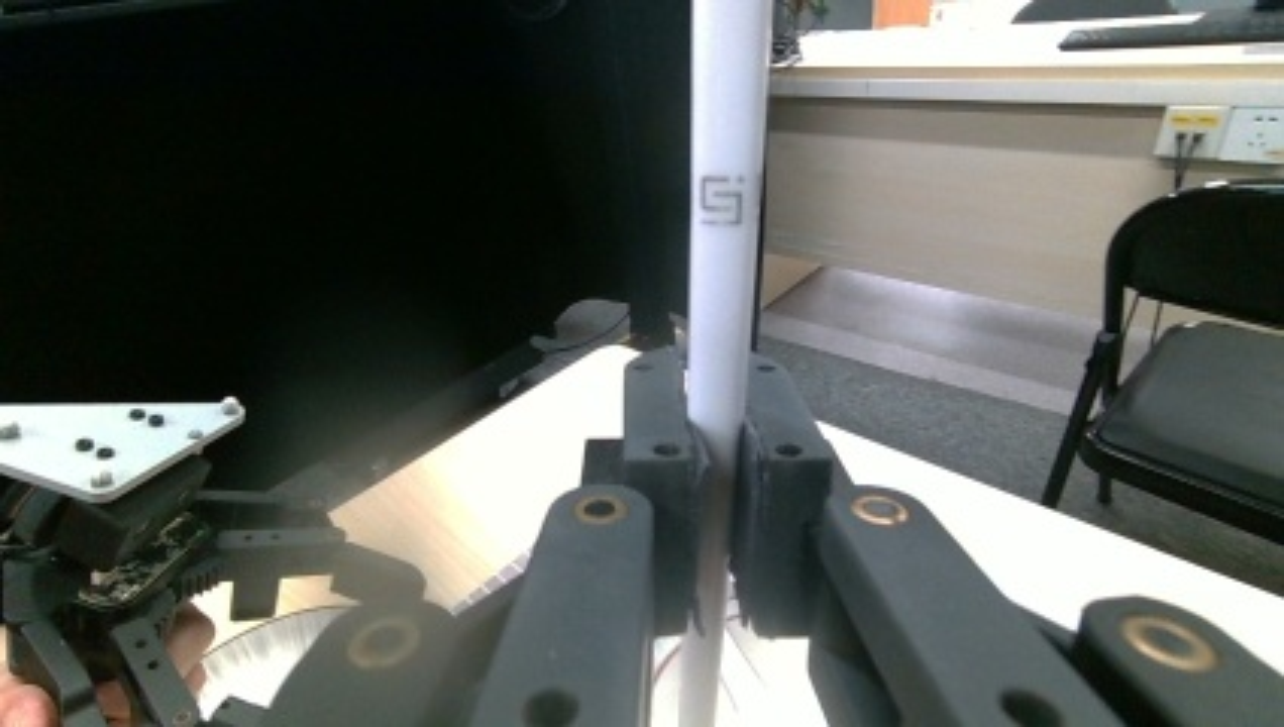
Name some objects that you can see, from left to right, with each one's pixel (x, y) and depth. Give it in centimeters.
1. black monitor: [322, 216]; 126.8 cm
2. white power outlet: [1194, 131]; 108.6 cm
3. black folding chair: [1197, 425]; 79.7 cm

